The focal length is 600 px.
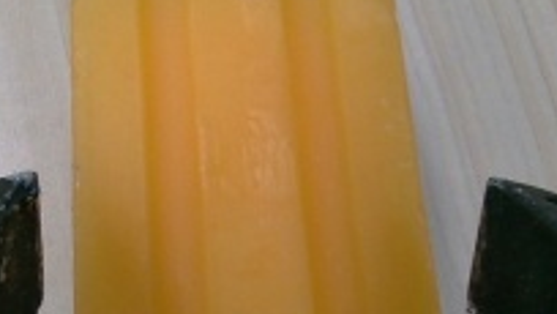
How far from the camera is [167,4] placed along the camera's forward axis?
0.414 feet

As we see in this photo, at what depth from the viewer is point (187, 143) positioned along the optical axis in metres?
0.119

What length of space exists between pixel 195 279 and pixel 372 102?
5.2 centimetres

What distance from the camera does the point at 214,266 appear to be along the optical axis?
0.114 m

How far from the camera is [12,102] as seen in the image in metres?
0.201

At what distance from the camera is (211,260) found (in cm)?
11.4

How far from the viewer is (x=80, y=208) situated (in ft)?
0.376

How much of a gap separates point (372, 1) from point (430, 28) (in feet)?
0.343

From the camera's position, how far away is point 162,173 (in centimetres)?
11.7

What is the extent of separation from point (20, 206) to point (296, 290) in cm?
5.6

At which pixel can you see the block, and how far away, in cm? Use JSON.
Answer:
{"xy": [255, 206], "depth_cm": 11.8}

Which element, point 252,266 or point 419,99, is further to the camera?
point 419,99

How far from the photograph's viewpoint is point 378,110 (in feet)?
0.417

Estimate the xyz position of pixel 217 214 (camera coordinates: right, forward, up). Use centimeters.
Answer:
(-1.2, 11.6, -1.1)

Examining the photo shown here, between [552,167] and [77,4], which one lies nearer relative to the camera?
[77,4]

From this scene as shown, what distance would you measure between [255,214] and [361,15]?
4.9 cm

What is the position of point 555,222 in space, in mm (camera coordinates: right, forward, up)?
(37, 85, -9)
